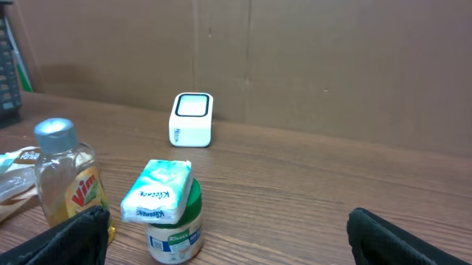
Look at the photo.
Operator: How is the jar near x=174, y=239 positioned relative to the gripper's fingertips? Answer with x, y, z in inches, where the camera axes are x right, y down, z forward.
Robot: -2.4, 3.1, 6.1
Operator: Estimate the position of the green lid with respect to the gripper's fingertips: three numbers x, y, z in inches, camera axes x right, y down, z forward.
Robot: -1.6, 1.5, 6.1
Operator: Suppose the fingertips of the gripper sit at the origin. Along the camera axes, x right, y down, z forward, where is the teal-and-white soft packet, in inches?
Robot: -2.7, 1.1, 4.6
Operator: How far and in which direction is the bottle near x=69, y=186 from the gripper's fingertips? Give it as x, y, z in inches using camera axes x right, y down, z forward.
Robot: -6.4, 0.8, 5.6
